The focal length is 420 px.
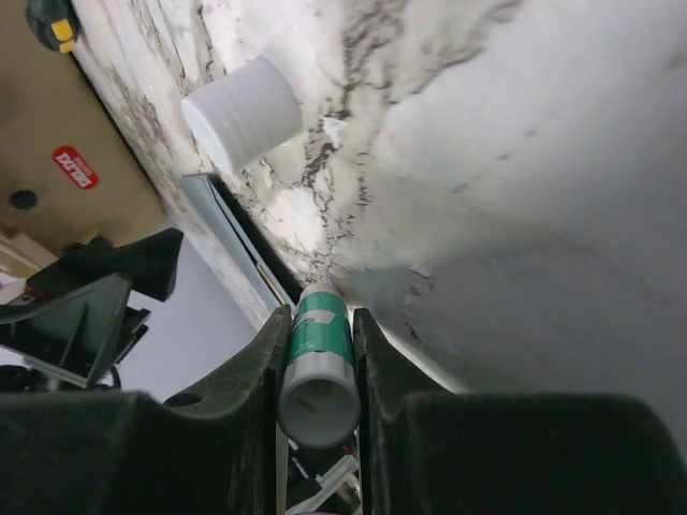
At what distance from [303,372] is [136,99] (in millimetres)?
251

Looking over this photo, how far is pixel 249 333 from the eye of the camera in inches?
34.08

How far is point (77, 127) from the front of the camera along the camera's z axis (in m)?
0.46

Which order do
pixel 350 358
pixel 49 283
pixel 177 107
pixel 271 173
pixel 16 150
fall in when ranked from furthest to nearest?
pixel 16 150 → pixel 49 283 → pixel 177 107 → pixel 271 173 → pixel 350 358

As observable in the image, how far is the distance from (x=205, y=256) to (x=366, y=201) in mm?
657

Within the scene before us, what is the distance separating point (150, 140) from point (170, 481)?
345 millimetres

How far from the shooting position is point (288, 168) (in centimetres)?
12.7

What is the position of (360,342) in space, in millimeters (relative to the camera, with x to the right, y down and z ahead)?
(4, 23, 115)

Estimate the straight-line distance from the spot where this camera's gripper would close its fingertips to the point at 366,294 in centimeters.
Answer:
1.6

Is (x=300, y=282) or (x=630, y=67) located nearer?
(x=630, y=67)

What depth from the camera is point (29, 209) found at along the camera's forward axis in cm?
47.7

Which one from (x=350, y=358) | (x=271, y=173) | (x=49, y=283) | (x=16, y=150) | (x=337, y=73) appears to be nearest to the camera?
(x=337, y=73)

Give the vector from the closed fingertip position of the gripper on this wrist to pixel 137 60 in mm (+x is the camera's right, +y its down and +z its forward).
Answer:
(-94, -115, 50)

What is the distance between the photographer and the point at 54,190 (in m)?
0.49

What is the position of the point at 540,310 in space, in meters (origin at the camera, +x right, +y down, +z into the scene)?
(0.033, 0.009, 0.072)

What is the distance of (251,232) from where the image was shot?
0.23 meters

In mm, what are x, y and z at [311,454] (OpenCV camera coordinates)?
(-51, 280, 604)

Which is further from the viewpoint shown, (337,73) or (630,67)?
(337,73)

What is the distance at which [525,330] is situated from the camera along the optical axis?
0.08 m

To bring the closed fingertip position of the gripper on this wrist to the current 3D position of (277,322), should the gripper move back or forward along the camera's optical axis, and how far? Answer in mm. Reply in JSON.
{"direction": "back", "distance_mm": 24}

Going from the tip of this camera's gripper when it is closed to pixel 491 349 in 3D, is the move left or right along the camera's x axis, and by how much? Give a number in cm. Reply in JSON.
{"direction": "right", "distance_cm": 3.8}

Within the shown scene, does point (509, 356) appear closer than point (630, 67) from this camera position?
No

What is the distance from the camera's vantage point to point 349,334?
12.8 centimetres

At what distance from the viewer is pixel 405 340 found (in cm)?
13.9

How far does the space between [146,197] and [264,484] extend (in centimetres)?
61.4

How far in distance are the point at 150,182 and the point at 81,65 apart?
0.21 meters

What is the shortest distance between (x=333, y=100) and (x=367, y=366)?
0.186 ft
